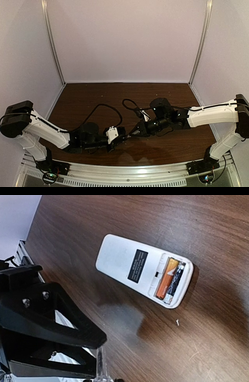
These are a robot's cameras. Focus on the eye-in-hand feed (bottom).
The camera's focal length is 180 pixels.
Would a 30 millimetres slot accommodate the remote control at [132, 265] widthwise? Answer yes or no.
no
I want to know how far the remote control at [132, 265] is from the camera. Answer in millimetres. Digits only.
208
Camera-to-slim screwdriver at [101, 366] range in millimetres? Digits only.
108
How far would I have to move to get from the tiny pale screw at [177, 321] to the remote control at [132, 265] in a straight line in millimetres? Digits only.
81
